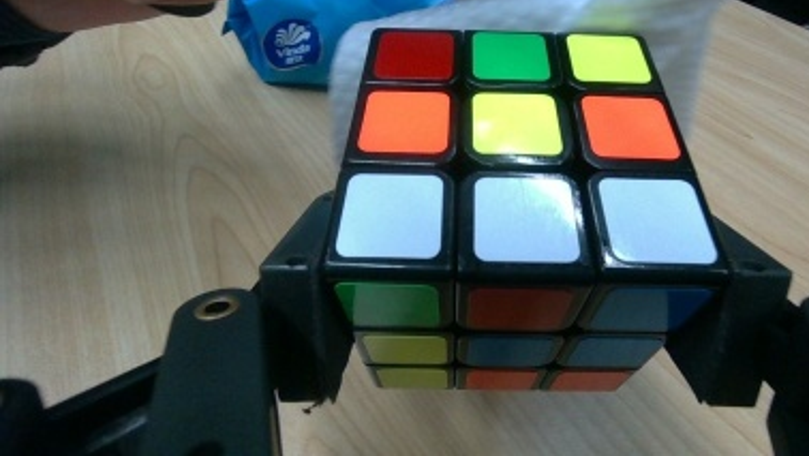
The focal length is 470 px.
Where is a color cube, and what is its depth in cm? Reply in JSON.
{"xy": [525, 255], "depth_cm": 6.7}
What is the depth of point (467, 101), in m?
0.083
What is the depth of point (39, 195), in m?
0.209
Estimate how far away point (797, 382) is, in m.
0.063
